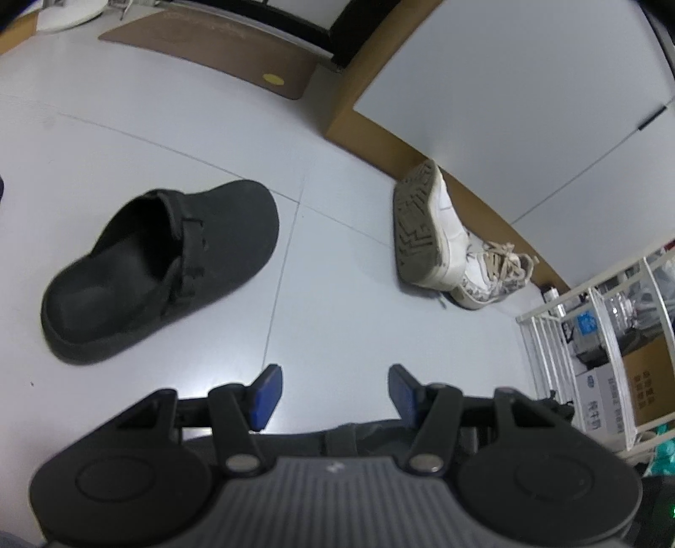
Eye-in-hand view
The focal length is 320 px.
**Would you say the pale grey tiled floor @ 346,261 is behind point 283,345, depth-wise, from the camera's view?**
Yes

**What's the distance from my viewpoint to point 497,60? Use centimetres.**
Approximately 36.9 centimetres

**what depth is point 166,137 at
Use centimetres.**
Approximately 37.5 centimetres

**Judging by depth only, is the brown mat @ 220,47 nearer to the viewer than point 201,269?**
No

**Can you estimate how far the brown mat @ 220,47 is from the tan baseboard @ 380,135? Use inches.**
Approximately 19.9 inches

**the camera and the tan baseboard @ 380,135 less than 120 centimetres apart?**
Yes

